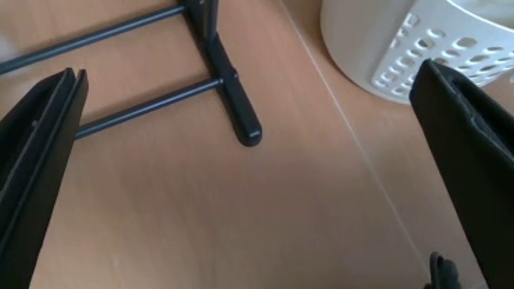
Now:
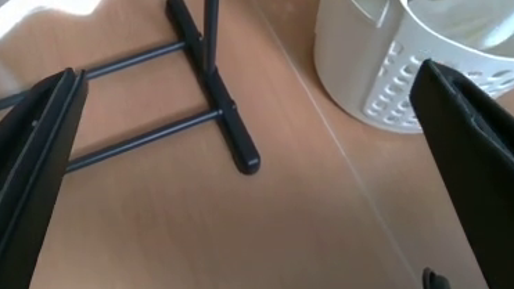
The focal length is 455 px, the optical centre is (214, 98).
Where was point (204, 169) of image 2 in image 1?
[204, 140]
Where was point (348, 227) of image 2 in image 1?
[351, 201]
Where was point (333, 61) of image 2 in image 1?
[341, 29]
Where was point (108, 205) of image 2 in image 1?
[106, 177]
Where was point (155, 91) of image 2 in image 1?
[154, 59]
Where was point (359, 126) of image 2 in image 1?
[366, 96]
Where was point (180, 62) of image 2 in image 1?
[180, 27]
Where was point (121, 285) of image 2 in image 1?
[119, 258]
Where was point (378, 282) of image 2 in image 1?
[381, 257]
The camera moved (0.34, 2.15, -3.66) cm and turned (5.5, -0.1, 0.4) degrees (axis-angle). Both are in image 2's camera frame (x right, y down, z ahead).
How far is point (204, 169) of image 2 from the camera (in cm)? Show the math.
Match in image 1: (204, 140)
Lens distortion: small
Corrected for the turn = (204, 140) rotated by (-5.5, 0.1, -0.4) degrees = (205, 185)
Disparity in y = 185 - 169 = 16 px
Pixels from centre = 185 - 98 = 87 px
Depth = (focal length * move down - pixels from centre * move ahead) / disparity = (455 * 2.15 - 87 * (-3.66)) / 16 = (978.25 - (-318.42)) / 16 = 1296.67 / 16 = 81.0 cm
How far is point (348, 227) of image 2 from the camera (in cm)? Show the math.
Match in image 1: (351, 201)
Lens distortion: small
Corrected for the turn = (351, 201) rotated by (-5.5, 0.1, -0.4) degrees = (356, 247)
Disparity in y = 247 - 227 = 20 px
Pixels from centre = 247 - 98 = 149 px
Depth = (focal length * move down - pixels from centre * move ahead) / disparity = (455 * 2.15 - 149 * (-3.66)) / 20 = (978.25 - (-545.34)) / 20 = 1523.59 / 20 = 76.2 cm
